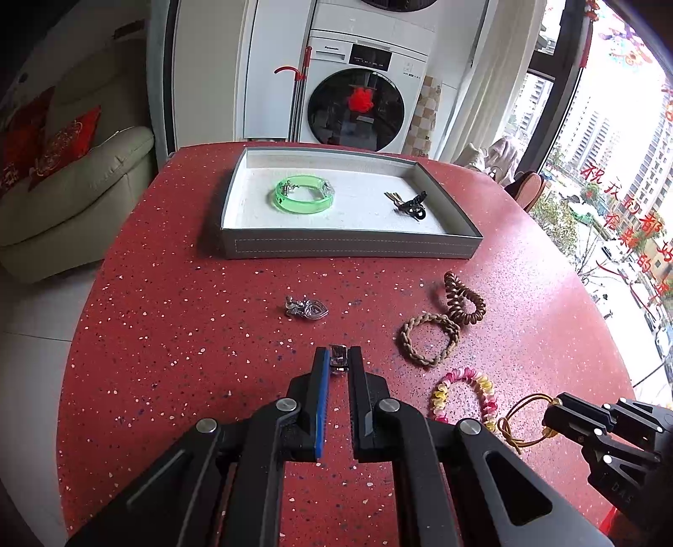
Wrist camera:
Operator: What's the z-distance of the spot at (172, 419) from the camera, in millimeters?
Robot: approximately 136 millimeters
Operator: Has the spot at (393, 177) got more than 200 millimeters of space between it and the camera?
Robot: yes
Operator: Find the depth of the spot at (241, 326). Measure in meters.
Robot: approximately 0.194 meters
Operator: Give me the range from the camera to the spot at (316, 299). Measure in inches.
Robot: approximately 8.7 inches
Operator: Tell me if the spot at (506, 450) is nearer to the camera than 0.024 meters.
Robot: no
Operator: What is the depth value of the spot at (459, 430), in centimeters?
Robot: approximately 6.5 centimeters
